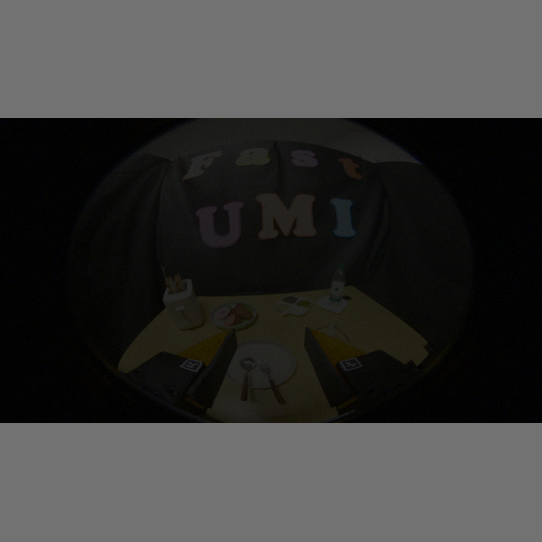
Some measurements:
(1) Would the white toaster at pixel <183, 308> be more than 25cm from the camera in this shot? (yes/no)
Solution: Yes
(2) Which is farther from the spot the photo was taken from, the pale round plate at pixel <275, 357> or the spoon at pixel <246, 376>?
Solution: Looks like the pale round plate.
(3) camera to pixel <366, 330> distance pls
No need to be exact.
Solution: 41cm.
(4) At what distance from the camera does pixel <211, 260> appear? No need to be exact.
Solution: Approximately 78cm.
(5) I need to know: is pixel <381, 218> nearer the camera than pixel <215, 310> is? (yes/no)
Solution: No
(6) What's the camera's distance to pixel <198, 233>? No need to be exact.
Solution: I'd say 71cm.
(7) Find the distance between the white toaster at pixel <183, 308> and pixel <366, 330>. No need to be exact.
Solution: About 70cm.
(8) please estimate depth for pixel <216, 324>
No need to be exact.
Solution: 48cm or so.
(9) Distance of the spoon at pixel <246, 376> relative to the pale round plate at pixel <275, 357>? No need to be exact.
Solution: Close to 11cm.
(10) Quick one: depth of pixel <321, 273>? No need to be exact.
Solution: About 87cm.
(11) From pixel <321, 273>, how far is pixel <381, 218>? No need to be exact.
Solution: Close to 71cm.
